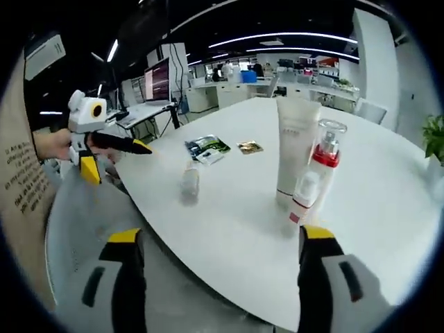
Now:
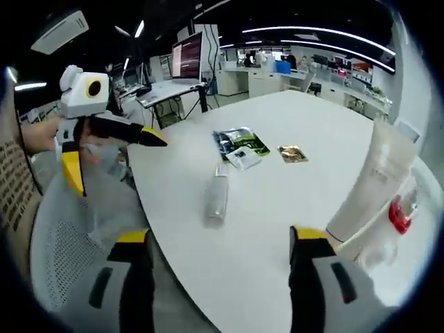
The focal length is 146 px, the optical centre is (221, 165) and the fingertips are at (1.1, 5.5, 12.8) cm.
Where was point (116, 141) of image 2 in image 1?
[112, 151]
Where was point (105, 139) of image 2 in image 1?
[104, 149]
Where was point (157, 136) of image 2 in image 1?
[145, 146]
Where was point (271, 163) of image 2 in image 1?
[232, 157]
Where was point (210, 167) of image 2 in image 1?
[184, 167]
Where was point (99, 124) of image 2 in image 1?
[100, 138]
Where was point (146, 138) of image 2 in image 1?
[136, 148]
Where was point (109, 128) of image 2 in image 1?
[108, 141]
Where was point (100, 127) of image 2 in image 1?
[100, 140]
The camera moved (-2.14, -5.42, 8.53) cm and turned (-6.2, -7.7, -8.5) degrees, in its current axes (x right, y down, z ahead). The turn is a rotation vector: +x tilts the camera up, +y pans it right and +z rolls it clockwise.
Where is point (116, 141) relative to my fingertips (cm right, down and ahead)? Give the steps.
In image 1: (112, 151)
Lens distortion: too large to triangulate
Depth by eye ≈ 18.3 cm
Right of the camera ≈ -16.4 cm
Down from the camera ≈ -3.8 cm
From the fingertips = (right, down, depth) − fingertips = (-16.4, -3.8, 18.3) − (1.1, 5.5, 12.8) = (-17.5, -9.3, 5.5) cm
Between the fingers? no
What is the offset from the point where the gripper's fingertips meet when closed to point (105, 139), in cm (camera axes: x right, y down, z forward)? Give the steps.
In image 1: (104, 149)
Lens distortion: too large to triangulate
Depth by eye ≈ 17.2 cm
Right of the camera ≈ -18.1 cm
Down from the camera ≈ -4.1 cm
From the fingertips = (right, down, depth) − fingertips = (-18.1, -4.1, 17.2) − (1.1, 5.5, 12.8) = (-19.2, -9.6, 4.4) cm
Between the fingers? no
